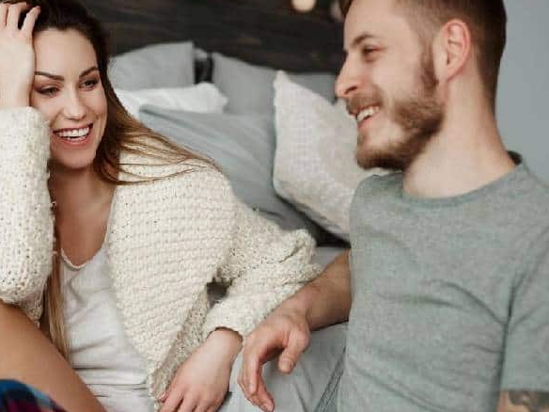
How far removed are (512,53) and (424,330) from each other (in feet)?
7.35

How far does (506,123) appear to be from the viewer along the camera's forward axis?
2.98 meters

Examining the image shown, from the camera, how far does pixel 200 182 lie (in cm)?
136

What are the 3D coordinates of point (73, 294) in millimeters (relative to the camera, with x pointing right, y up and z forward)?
(-333, -148, 1339)

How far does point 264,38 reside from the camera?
2.87 meters

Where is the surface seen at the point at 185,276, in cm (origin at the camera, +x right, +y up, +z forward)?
(-14, -11, 131)

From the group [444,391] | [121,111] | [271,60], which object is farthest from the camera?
[271,60]

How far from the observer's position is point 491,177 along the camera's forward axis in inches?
35.9

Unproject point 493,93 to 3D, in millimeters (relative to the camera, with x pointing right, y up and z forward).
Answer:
(254, 131, 964)

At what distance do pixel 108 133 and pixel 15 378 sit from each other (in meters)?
0.52

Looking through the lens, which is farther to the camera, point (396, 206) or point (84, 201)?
point (84, 201)

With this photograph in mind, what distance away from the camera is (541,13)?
2969 mm

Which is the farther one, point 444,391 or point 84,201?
point 84,201

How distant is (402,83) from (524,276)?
10.6 inches

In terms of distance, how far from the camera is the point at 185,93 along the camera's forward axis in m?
2.31

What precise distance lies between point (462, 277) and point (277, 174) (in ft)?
3.95

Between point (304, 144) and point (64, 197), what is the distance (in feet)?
2.71

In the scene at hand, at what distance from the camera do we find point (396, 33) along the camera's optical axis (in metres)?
0.96

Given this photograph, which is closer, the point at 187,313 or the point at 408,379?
the point at 408,379

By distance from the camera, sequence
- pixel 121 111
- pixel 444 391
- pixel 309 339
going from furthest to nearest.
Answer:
pixel 121 111, pixel 309 339, pixel 444 391

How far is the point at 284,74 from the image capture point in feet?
7.44

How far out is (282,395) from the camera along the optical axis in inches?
45.3

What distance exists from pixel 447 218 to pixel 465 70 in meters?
0.17
